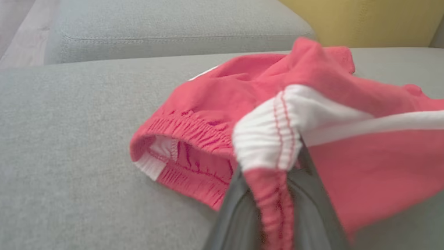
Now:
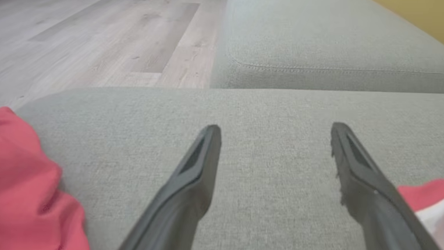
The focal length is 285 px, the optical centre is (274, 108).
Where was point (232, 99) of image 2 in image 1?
[41, 73]
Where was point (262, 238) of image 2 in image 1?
[39, 202]
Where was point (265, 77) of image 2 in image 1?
[103, 51]
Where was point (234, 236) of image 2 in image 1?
[5, 206]
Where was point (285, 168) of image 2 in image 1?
[84, 132]
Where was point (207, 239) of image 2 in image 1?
out of view
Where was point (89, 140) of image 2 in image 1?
out of view
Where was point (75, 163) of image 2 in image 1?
out of view
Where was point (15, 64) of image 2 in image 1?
out of view
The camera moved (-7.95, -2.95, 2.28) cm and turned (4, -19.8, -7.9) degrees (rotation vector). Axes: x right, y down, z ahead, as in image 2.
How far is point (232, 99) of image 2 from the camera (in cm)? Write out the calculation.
Match in image 1: (41, 73)
Lens distortion: too large to triangulate
Estimated depth ~ 34.8 cm
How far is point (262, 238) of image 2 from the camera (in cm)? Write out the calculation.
Match in image 1: (39, 202)
Lens distortion: too large to triangulate
Estimated depth ~ 18.4 cm
